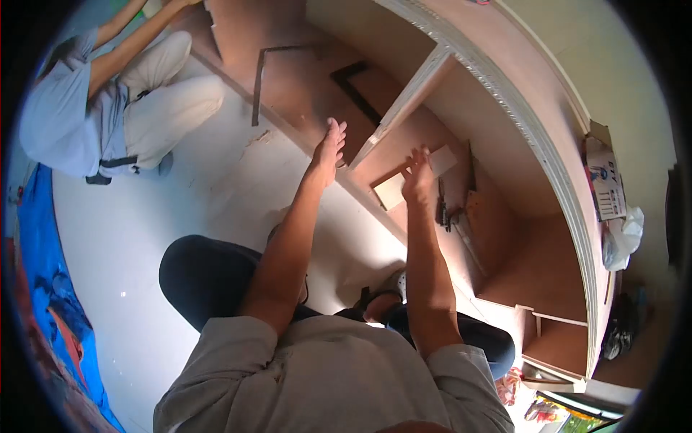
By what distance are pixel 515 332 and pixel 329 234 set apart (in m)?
1.056

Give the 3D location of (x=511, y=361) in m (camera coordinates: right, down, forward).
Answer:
(0.383, 0.327, 0.322)

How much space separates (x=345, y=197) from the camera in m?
0.800

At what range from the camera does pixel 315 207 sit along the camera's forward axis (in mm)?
430

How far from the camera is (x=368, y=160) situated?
0.677 metres

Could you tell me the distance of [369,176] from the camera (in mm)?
686

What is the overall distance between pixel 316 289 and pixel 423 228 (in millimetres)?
439

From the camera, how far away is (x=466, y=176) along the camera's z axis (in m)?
0.732

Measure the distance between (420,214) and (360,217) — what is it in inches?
13.90

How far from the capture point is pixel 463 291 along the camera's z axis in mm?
729

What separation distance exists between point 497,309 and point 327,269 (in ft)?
2.522

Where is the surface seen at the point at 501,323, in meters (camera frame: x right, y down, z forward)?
(0.718, 0.477, 0.752)

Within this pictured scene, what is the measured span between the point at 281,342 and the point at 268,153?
0.660 meters

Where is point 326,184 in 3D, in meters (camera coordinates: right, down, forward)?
(-0.039, -0.072, 0.457)

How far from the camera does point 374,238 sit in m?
0.781

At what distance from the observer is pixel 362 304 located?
0.472 meters

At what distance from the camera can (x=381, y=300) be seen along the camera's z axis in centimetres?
65.1

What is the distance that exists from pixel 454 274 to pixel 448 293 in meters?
0.427
